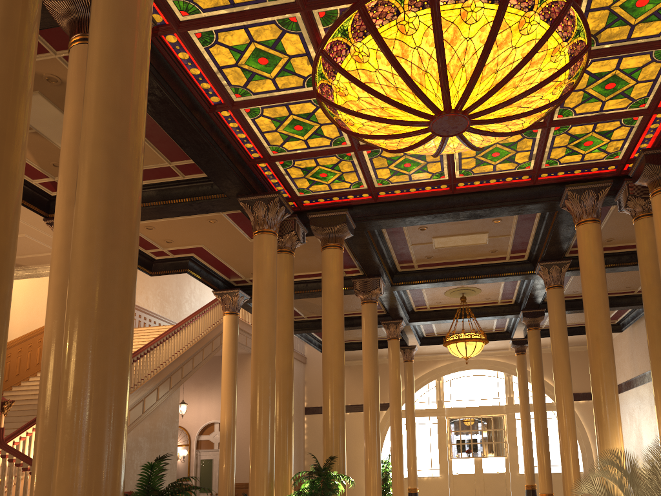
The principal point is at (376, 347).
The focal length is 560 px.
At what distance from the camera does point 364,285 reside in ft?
40.0

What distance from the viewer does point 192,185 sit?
8.39m

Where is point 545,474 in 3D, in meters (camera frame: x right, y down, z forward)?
(4.57, 3.34, 14.83)

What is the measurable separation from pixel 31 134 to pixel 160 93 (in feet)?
7.77

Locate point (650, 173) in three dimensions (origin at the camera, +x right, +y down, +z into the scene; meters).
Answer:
(3.64, -2.32, 7.46)

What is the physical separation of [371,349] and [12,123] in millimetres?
8953

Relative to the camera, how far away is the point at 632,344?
19.0 m

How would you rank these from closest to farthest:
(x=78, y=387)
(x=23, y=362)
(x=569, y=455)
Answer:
(x=78, y=387)
(x=569, y=455)
(x=23, y=362)

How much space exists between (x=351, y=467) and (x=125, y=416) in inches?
867

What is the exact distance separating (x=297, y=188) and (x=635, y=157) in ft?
16.5

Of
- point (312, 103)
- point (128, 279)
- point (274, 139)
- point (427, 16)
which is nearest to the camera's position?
point (128, 279)

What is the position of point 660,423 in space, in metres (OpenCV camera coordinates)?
(3.95, 1.05, 7.73)

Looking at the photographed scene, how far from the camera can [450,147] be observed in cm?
679

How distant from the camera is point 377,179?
8.51 meters

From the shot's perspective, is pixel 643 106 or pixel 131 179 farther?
pixel 643 106

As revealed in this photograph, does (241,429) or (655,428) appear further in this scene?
(241,429)

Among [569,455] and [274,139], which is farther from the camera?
[569,455]

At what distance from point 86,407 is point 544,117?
6185 mm

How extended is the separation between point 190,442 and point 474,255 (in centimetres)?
1228

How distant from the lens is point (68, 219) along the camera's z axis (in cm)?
413

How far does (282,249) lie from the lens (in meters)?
9.04

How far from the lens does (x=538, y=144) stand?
771 centimetres

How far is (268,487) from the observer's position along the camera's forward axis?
760 cm
